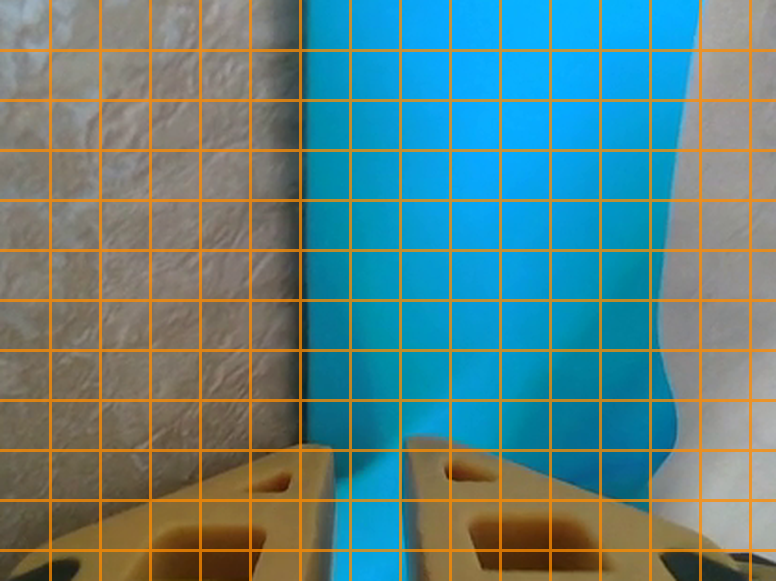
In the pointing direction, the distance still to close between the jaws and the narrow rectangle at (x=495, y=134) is 3.0 cm.
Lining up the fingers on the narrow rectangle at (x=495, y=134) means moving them 1.9 cm right and 3.5 cm up.
